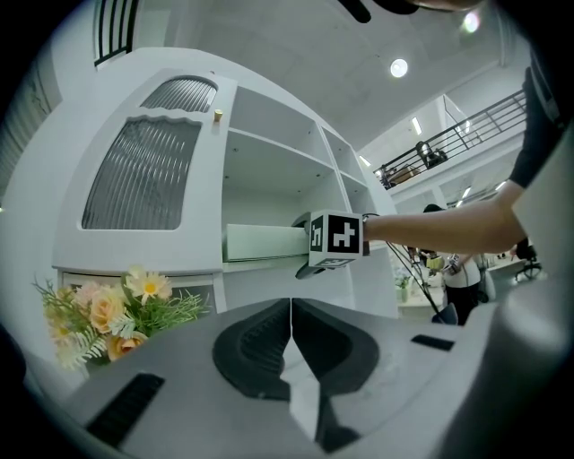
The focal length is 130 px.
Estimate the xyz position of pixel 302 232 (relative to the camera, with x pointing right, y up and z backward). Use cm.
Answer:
(3.0, -0.6, -28.5)

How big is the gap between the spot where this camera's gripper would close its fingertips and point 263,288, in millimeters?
388

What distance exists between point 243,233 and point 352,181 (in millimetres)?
563

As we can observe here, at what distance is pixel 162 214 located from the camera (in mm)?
156

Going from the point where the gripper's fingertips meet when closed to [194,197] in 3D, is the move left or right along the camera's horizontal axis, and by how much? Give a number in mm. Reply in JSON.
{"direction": "left", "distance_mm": 155}

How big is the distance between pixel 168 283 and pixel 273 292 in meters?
0.40

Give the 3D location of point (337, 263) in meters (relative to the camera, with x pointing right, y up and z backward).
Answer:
(0.078, -0.053, -0.203)

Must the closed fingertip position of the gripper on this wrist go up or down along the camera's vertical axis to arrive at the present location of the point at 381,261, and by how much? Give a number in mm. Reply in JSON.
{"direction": "down", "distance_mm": 108}

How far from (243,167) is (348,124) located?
463.1 cm

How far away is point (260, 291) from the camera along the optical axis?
0.44 m

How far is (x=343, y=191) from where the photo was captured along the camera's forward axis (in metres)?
0.46

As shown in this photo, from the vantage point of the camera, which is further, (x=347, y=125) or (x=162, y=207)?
(x=347, y=125)

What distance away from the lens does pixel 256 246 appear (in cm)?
22.6

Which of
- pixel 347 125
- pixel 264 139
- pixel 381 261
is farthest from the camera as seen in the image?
pixel 347 125

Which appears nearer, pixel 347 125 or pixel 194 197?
pixel 194 197

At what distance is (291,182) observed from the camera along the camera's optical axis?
1.752 ft

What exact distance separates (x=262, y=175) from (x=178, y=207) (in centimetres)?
34.5

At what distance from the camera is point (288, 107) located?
1.552 ft

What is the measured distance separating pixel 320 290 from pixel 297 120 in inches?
32.03

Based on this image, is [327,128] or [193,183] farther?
[327,128]

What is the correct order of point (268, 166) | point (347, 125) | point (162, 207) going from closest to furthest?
point (162, 207), point (268, 166), point (347, 125)

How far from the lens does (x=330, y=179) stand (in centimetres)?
49.7

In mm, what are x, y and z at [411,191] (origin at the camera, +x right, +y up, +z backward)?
(3030, 947, -2596)

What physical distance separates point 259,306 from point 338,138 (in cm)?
85.8

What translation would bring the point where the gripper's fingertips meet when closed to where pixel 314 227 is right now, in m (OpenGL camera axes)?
(0.034, 0.057, -0.104)

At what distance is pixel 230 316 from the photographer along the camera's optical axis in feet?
0.23

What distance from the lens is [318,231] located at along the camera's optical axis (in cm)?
19.4
